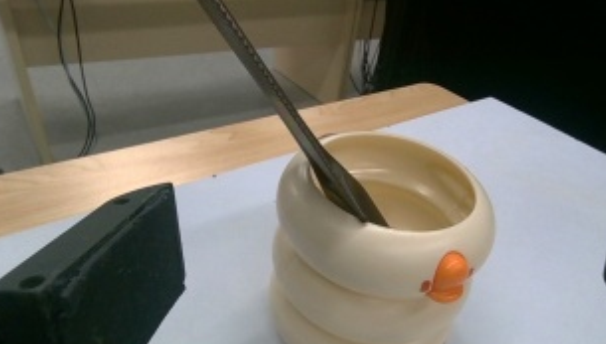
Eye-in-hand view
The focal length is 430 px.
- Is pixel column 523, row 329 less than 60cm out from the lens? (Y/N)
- Y
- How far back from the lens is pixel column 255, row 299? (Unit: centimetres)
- 25.4cm
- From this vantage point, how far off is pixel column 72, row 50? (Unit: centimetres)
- 132.5cm
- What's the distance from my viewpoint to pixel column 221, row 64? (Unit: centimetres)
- 231.5cm
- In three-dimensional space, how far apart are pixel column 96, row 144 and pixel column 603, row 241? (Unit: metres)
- 1.614m
